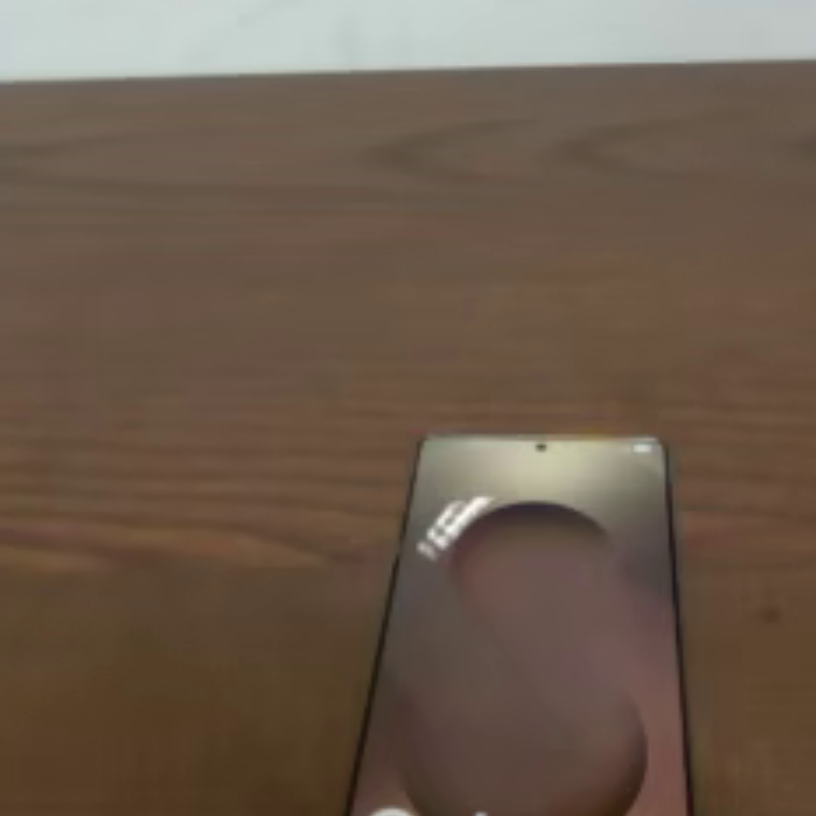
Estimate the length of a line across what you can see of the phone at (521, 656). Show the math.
Real span ~ 7.5 cm
Opposite edges: (379, 656), (681, 656)
Span in the image = 681 - 379 = 302 px
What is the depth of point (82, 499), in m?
0.344
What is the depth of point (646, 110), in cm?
56.8
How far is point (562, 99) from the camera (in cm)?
58.2
